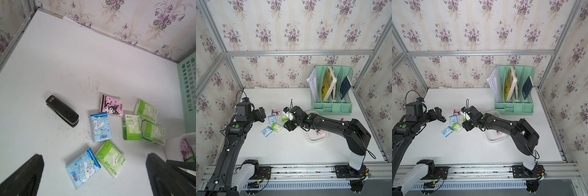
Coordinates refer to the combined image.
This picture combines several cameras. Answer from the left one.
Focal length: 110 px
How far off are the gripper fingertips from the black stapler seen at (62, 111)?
It measures 217 millimetres.
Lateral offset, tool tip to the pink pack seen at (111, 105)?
49 millimetres to the right.
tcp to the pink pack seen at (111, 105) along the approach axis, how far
Estimated 237 millimetres.
